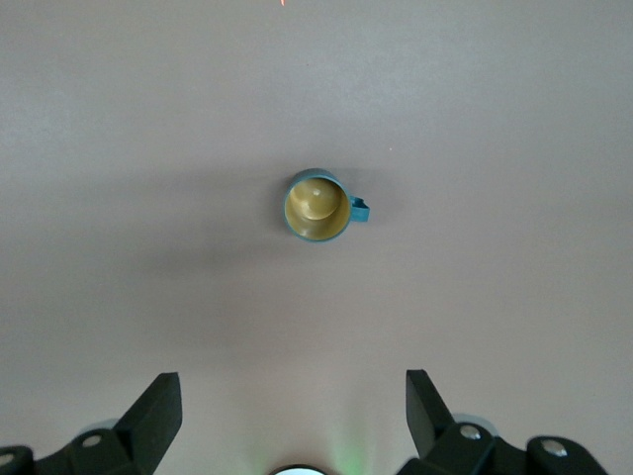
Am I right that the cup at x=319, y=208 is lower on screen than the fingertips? No.
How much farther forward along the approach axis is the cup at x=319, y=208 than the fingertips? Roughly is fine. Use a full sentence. Counting only the direction the gripper points, the cup at x=319, y=208 is ahead of the jaw tips by 38 cm.
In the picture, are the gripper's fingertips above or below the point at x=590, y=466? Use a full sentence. In the picture, the gripper's fingertips are above the point at x=590, y=466.
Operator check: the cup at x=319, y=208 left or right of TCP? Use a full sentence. In this image, the cup at x=319, y=208 sits on the gripper's right.
